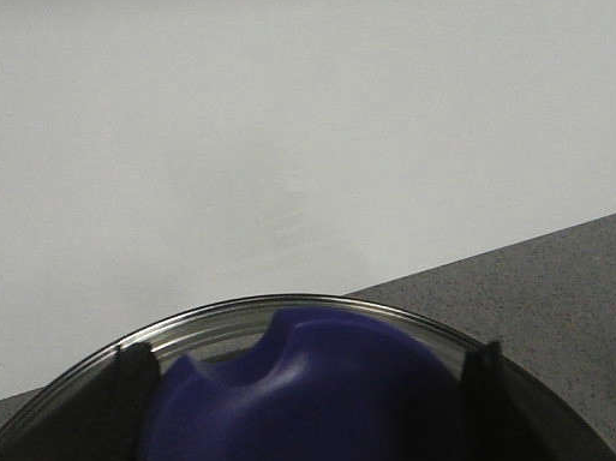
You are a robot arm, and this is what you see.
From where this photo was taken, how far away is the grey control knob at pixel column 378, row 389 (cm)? Not in frame
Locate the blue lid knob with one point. column 312, row 426
